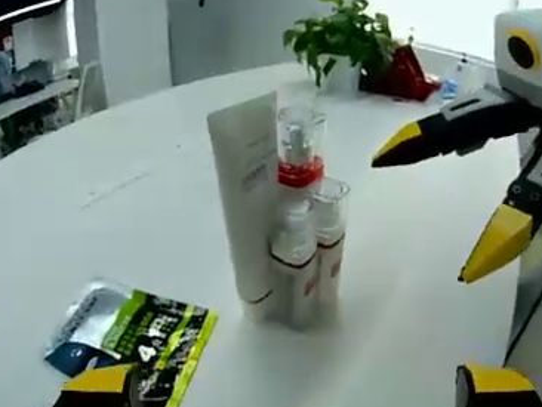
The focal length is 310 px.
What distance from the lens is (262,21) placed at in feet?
8.694

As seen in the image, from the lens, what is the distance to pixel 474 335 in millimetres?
233

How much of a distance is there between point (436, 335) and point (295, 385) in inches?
5.44

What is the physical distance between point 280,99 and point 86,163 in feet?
1.833

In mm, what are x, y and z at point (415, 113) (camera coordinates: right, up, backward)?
(412, 270, -817)

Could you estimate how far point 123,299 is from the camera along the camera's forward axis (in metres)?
0.287

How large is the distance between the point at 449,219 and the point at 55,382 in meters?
0.508

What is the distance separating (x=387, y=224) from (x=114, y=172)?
0.474 meters

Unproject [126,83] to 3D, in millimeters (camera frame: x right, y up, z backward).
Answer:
(-1358, 1130, -2560)

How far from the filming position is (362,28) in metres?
0.856

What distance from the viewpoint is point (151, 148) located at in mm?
613

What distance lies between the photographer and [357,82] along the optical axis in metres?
0.989

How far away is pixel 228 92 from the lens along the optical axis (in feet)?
3.254

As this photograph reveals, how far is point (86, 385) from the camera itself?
7.8cm

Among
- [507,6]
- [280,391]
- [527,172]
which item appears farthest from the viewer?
[507,6]

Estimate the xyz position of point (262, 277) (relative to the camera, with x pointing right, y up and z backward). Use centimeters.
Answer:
(-0.7, -5.7, -23.8)

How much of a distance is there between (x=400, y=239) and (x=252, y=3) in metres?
3.017

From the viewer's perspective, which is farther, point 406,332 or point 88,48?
point 88,48

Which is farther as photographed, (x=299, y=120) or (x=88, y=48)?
(x=88, y=48)

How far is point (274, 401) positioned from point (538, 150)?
0.837ft

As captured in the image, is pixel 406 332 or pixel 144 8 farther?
pixel 144 8

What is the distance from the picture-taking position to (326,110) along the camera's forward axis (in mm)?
796

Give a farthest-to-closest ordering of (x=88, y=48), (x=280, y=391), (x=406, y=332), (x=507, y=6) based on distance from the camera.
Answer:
1. (x=88, y=48)
2. (x=507, y=6)
3. (x=406, y=332)
4. (x=280, y=391)
